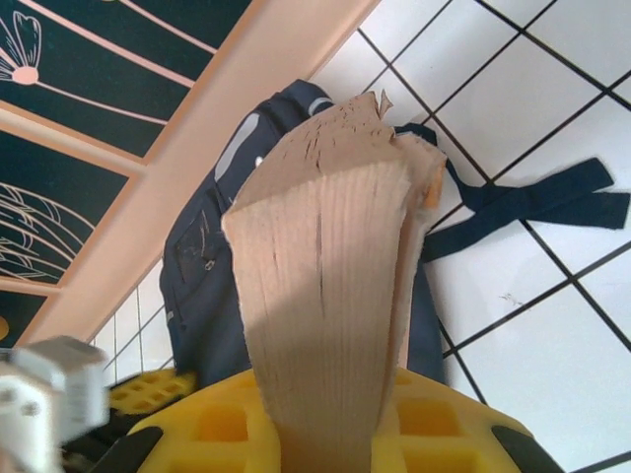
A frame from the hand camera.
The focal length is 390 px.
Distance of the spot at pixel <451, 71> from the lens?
38.0 cm
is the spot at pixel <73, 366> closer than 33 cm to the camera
yep
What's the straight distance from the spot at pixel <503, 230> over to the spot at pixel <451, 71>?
17.5 cm
